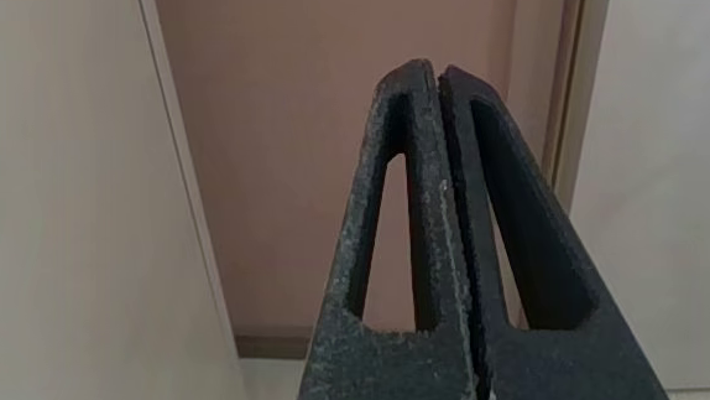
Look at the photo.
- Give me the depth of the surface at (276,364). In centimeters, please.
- Approximately 87.1 centimeters.
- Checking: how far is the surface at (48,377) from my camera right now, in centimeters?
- Close to 35.7 centimeters.
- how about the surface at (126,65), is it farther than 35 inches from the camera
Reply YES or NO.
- NO
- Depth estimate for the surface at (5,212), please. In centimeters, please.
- 31.3 centimeters.
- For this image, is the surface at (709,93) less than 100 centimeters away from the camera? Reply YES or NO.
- YES
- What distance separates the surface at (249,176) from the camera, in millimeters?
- Close to 718 millimeters.
